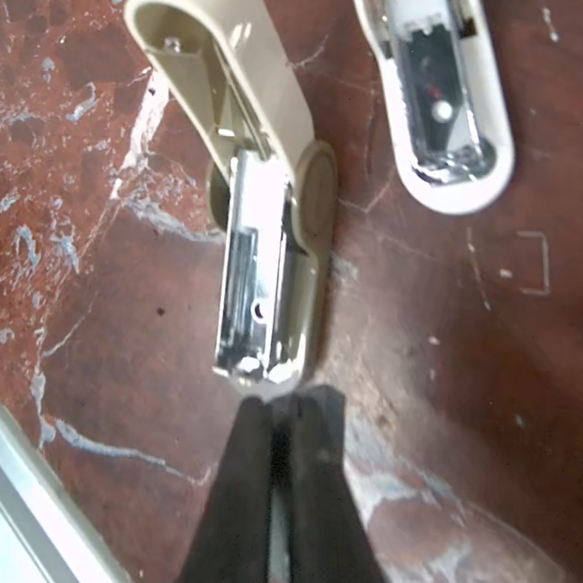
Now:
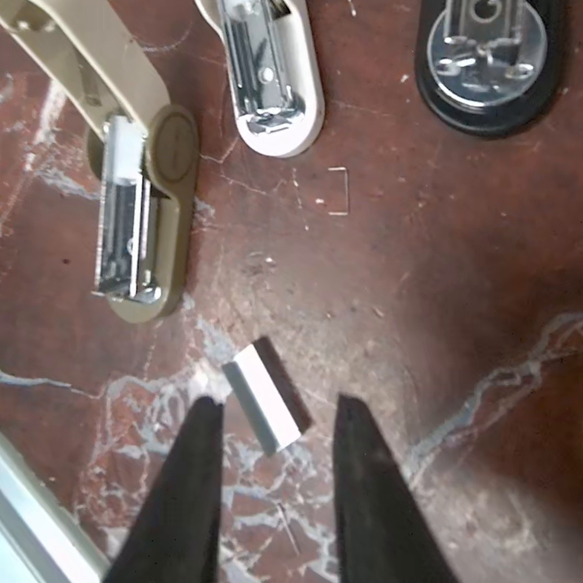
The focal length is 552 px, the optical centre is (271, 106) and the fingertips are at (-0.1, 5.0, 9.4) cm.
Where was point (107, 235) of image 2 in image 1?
[228, 294]
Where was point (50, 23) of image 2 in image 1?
[207, 42]
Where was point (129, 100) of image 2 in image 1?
[277, 136]
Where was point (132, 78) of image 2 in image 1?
[280, 109]
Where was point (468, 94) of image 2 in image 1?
out of view
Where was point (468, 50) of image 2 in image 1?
out of view
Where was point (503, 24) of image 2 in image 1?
out of view
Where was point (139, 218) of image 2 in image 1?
[272, 277]
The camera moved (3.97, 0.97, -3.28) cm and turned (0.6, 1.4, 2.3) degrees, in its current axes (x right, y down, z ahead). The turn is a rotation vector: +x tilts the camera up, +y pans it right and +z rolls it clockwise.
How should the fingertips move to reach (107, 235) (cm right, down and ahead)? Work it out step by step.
Match in image 1: (228, 294)
Lens distortion: small
Corrected for the turn = (228, 294) rotated by (-0.6, -1.4, -2.3) degrees = (222, 303)
Disparity in x = 222 − 107 = 115 px
Pixels from centre = 222 − 271 = -49 px
Depth = (focal length × move right − pixels from centre × move ahead) / disparity = (552 × 3.97 − (-49) × (-3.28)) / 115 = (2191.44 − 160.72) / 115 = 2030.72 / 115 = 17.7 cm
Right of the camera ≈ -5.2 cm
Down from the camera ≈ 3.9 cm
Offset = (right, down, depth) − fingertips = (-5.2, 3.9, 17.7) − (-0.1, 5.0, 9.4) = (-5.1, -1.1, 8.3) cm
Between the fingers? no
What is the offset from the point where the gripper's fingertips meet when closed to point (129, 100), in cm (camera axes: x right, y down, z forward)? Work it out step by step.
Match in image 1: (277, 136)
Lens distortion: small
Corrected for the turn = (277, 136) rotated by (-0.6, -1.4, -2.3) degrees = (265, 142)
Disparity in x = 265 − 129 = 136 px
Pixels from centre = 265 − 271 = -6 px
Depth = (focal length × move right − pixels from centre × move ahead) / disparity = (552 × 3.97 − (-6) × (-3.28)) / 136 = (2191.44 − 19.68) / 136 = 2171.76 / 136 = 16.0 cm
Right of the camera = (x − centre x) × depth / focal length = (129 − 271) × 16.0 / 552 = -4.1 cm
Down from the camera = (y − centre y) × depth / focal length = (100 − 106) × 16.0 / 552 = -0.2 cm
Offset = (right, down, depth) − fingertips = (-4.1, -0.2, 16.0) − (-0.1, 5.0, 9.4) = (-4.0, -5.2, 6.6) cm
Between the fingers? no
